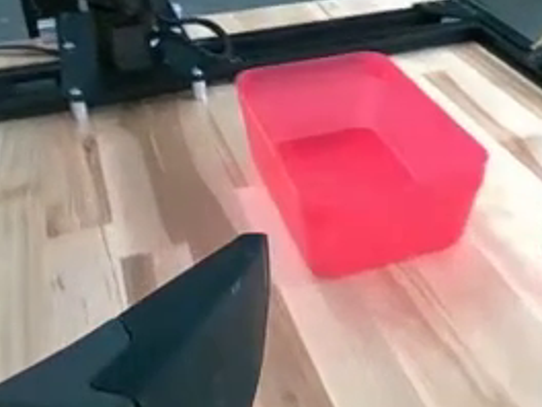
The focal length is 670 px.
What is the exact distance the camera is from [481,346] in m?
0.370

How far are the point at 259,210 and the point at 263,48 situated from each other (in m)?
0.260

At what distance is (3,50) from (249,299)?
70.6 cm

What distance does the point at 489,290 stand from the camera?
0.404 meters

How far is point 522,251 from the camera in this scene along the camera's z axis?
42.9 cm

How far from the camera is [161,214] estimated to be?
48.8 cm

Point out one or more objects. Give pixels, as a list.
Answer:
- red bin (366, 181)

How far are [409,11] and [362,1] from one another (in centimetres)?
7.8

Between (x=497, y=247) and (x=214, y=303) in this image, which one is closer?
(x=214, y=303)

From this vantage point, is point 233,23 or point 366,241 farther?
point 233,23

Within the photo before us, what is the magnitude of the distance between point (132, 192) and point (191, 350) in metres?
0.448

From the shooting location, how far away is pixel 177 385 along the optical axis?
2.77 inches

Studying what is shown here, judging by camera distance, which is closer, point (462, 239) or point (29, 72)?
point (462, 239)

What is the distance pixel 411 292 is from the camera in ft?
1.338

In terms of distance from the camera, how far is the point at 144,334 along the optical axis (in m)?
0.074

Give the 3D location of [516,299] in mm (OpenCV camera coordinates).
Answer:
(150, 58, 396)

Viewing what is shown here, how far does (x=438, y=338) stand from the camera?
0.378 meters

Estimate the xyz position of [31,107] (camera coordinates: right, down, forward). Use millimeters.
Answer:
(-206, -85, 607)
